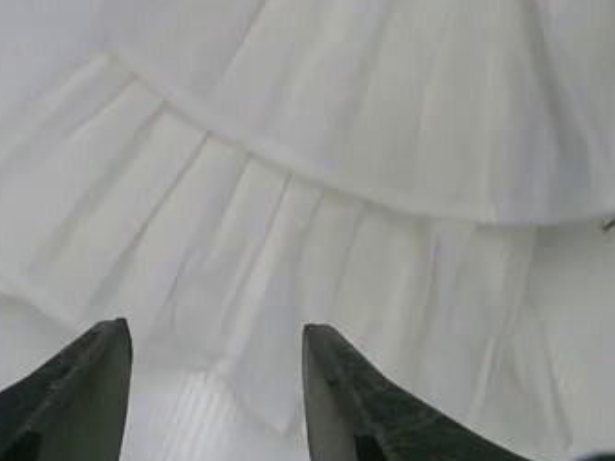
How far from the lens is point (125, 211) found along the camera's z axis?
33.5 cm

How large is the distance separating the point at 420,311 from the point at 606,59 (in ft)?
0.444

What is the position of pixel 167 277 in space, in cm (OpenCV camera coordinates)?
(-6.6, 2.2, 33.3)

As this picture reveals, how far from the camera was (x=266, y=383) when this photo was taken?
1.086 feet

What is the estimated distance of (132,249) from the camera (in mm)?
336

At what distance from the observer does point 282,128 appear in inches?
12.94

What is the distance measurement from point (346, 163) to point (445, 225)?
52 millimetres

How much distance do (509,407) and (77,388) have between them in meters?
0.259

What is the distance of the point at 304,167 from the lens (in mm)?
328

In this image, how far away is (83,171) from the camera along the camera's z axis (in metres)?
0.336

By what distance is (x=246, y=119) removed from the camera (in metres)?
0.330

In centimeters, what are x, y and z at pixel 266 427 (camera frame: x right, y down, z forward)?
(-1.9, 9.2, 33.2)

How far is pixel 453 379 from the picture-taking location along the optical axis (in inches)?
12.88

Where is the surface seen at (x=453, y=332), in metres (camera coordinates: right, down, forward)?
(0.065, 0.046, 0.326)

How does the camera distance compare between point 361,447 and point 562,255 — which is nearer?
point 361,447

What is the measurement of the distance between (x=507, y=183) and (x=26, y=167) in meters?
0.224

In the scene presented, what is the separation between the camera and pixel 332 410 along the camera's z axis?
109 millimetres

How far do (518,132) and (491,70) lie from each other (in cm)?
3.0

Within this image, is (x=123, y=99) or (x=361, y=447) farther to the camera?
(x=123, y=99)

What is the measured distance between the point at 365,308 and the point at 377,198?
0.050 m
